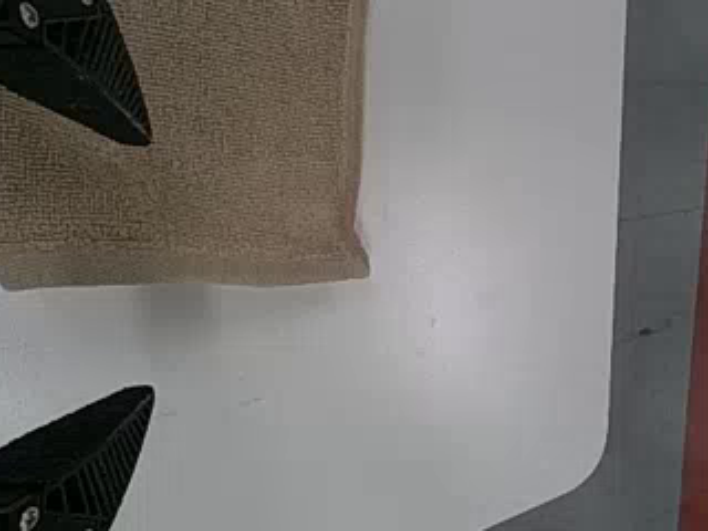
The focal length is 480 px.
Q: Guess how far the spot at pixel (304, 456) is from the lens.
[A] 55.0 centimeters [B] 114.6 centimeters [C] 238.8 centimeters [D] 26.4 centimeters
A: D
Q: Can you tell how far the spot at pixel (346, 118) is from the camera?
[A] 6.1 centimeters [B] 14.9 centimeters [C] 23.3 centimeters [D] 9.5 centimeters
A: C
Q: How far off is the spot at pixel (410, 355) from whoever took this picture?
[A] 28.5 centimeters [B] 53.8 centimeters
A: A
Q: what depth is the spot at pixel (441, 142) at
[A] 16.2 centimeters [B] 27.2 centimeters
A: B
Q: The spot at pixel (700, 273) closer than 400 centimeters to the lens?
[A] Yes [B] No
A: A
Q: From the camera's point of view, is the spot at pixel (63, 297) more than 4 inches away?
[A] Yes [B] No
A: A
